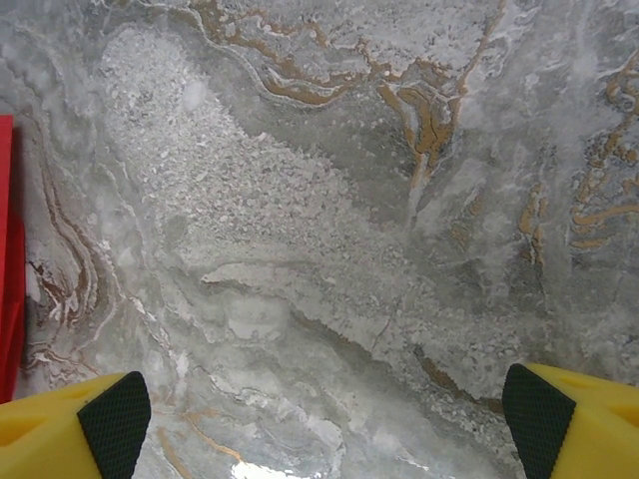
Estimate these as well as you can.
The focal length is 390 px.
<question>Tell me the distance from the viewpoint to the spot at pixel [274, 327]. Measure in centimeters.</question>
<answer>Looks like 13.2 cm.</answer>
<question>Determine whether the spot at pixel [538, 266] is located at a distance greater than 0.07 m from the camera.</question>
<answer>Yes</answer>
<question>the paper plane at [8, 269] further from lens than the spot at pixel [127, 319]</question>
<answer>Yes</answer>
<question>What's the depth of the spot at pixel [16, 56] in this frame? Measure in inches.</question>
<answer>Around 8.3 in.</answer>
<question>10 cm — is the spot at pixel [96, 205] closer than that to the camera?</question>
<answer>No</answer>
